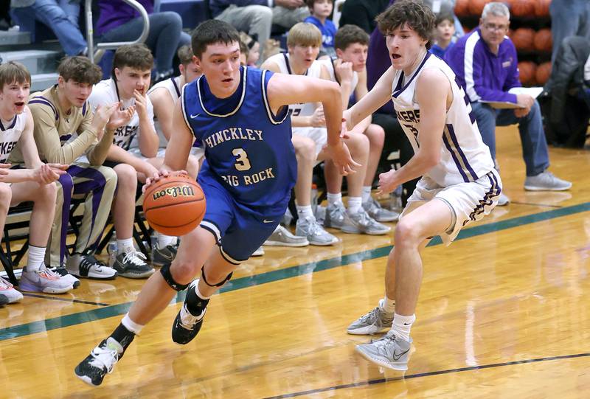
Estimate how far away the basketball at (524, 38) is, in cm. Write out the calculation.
Opposite edges: (511, 37), (534, 37)
True size ≈ 30.5 cm
Size in the image = 534 - 511 = 23 px
Focal length ≈ 1680 px
Depth = focal length * true size / size in the image = 1680 * 30.5 / 23 = 2227.8 cm
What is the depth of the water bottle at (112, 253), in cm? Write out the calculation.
Opposite edges: (112, 237), (111, 266)
True size ≈ 19.8 cm
Size in the image = sqrt((112 - 111)^2 + (266 - 237)^2) = 29 px
Depth = focal length * true size / size in the image = 1680 * 19.8 / 29 = 1147.0 cm
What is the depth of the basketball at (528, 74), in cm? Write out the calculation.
Opposite edges: (527, 60), (527, 85)
True size ≈ 32.6 cm
Size in the image = 85 - 60 = 25 px
Depth = focal length * true size / size in the image = 1680 * 32.6 / 25 = 2190.7 cm
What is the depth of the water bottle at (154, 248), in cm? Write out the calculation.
Opposite edges: (153, 231), (153, 261)
True size ≈ 21.6 cm
Size in the image = 261 - 231 = 30 px
Depth = focal length * true size / size in the image = 1680 * 21.6 / 30 = 1209.6 cm
